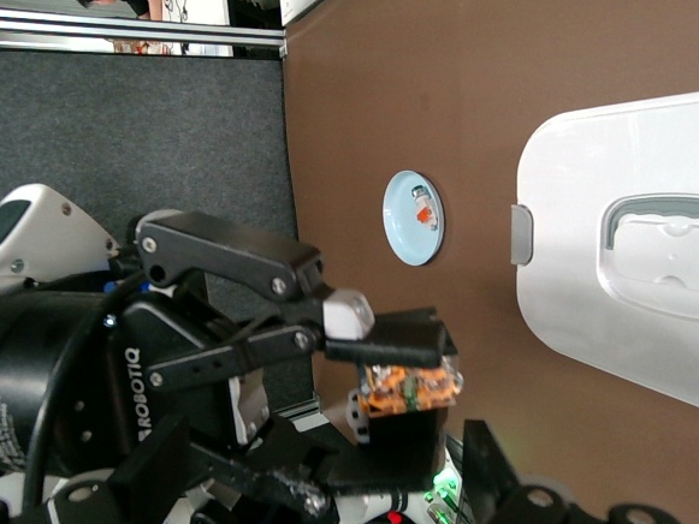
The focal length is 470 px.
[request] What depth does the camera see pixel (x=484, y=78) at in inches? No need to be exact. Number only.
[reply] 28
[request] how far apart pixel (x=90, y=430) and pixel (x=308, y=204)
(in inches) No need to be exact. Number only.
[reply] 48
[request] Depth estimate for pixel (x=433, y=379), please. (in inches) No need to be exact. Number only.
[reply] 6
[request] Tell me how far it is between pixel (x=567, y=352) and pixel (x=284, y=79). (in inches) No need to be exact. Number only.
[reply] 48
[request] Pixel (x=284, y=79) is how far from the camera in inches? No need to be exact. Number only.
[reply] 55
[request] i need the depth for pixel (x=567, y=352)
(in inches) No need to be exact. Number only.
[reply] 18
